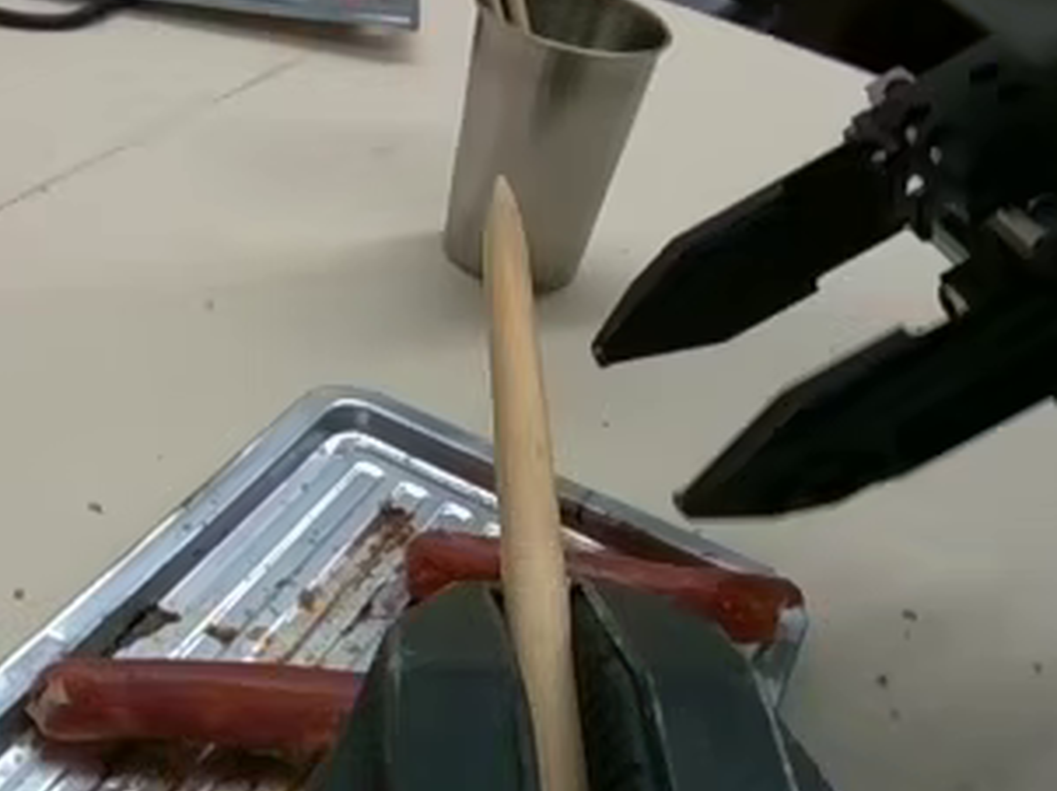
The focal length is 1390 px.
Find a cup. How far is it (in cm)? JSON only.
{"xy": [551, 110], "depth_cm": 41.8}
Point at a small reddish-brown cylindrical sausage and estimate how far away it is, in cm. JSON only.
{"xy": [92, 698], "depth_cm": 26.2}
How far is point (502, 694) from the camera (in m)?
0.08
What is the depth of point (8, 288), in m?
0.41
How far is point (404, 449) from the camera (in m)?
0.37
